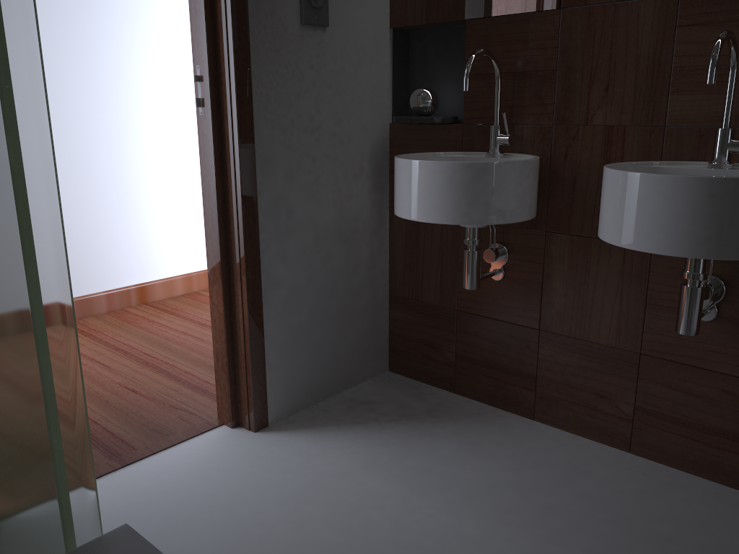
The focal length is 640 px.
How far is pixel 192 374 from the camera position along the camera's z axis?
249 cm

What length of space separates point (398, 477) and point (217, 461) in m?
0.53

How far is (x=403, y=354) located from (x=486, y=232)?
0.63 m

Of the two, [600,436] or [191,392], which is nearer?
[600,436]

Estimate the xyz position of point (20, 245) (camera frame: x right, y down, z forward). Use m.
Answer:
(-0.40, -0.04, 0.73)

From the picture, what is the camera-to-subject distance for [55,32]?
288cm

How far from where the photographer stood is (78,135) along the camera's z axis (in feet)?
9.96

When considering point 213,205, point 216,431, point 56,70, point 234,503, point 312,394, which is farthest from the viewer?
point 56,70

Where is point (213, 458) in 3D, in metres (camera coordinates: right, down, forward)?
(-0.46, 0.54, 1.90)

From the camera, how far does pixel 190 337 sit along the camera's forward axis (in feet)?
9.50

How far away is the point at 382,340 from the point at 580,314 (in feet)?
2.64

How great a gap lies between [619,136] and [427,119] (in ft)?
1.98

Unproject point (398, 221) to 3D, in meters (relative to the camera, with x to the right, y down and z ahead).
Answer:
(0.11, -0.20, 2.34)

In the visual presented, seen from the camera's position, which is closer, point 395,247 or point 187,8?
point 395,247

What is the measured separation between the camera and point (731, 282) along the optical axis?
64.5 inches

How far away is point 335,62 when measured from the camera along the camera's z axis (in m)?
2.05

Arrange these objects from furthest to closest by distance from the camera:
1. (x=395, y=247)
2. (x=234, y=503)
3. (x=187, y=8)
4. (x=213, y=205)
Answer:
(x=187, y=8), (x=395, y=247), (x=213, y=205), (x=234, y=503)

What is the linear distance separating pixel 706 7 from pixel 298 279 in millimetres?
1351

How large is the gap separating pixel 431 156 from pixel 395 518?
1081 millimetres

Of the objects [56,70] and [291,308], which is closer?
[291,308]

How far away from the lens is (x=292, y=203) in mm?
2009

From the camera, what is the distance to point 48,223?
2.45 ft

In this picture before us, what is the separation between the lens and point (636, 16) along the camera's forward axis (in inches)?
65.8
